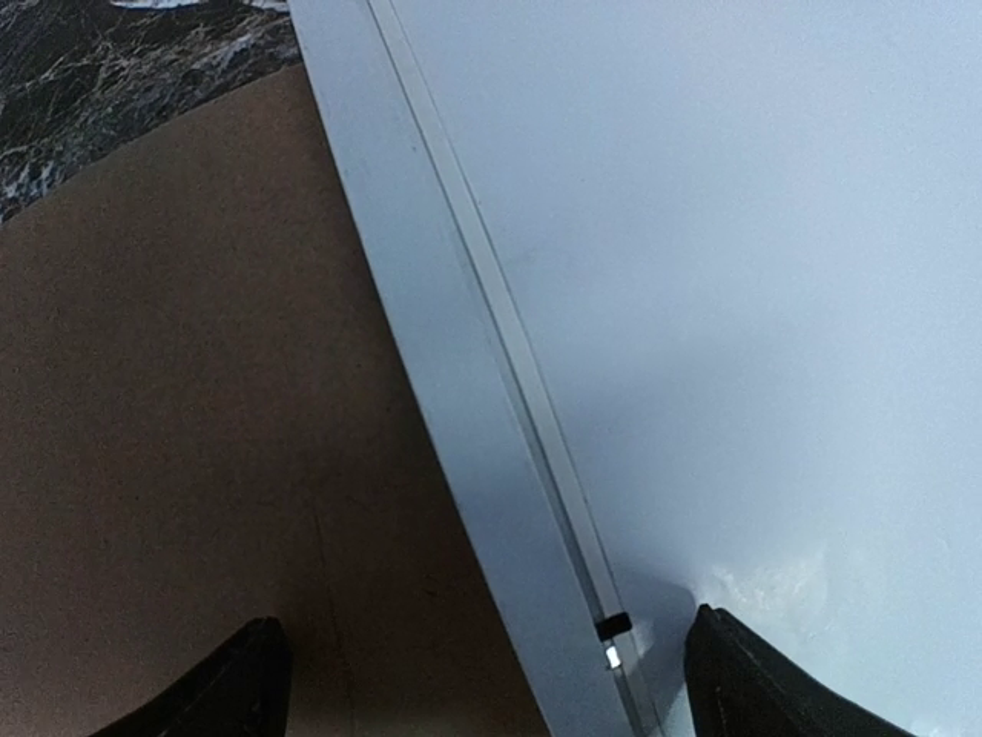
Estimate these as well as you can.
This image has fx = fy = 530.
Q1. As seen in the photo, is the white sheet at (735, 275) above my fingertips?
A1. yes

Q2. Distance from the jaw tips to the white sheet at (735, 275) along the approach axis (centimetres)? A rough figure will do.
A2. 4

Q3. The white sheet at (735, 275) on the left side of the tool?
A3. no

